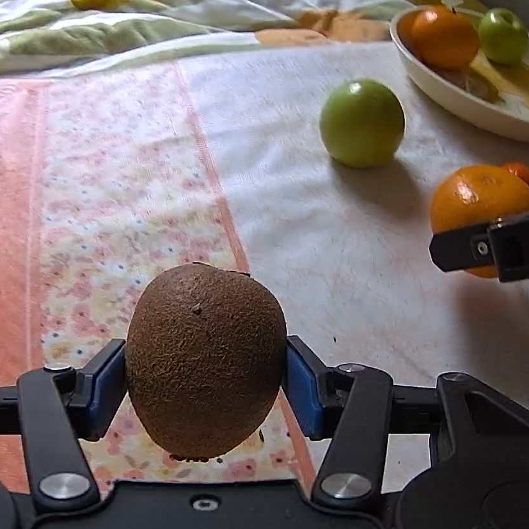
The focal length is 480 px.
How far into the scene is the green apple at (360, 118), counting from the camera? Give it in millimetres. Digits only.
262

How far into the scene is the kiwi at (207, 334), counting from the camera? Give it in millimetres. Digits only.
126

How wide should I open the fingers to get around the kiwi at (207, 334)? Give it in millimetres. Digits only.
45

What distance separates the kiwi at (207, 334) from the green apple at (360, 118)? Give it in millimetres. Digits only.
189

